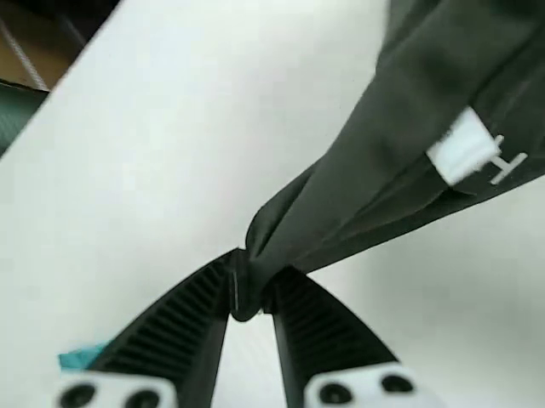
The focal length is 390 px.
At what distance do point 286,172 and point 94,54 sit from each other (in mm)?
224

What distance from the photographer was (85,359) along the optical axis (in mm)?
374

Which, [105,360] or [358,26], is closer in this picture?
[105,360]

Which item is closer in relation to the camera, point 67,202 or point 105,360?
point 105,360

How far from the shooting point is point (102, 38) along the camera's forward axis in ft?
1.22

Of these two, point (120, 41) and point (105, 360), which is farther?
point (120, 41)

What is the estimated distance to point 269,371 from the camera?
1.056 ft

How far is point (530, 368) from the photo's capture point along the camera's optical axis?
0.26m

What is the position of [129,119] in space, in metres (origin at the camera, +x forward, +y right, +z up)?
(0.364, -0.126, 0.075)

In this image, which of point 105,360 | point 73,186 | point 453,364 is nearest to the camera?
point 105,360

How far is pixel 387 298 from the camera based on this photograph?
293mm

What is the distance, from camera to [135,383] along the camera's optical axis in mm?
73

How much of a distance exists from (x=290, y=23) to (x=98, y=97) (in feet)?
0.64

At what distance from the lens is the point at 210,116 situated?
0.34 meters

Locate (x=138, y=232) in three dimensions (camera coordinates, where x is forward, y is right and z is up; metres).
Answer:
(0.364, -0.118, -0.031)

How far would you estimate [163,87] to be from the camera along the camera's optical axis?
13.86 inches

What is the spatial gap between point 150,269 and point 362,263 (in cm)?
19.2

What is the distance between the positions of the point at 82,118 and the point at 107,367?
1.156ft

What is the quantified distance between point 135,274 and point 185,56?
0.21 m

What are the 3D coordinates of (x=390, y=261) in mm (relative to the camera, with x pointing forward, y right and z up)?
(292, 95, -47)

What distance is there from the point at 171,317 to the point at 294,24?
278mm

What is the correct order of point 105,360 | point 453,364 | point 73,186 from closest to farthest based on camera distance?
point 105,360
point 453,364
point 73,186

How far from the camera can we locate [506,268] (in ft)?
0.88
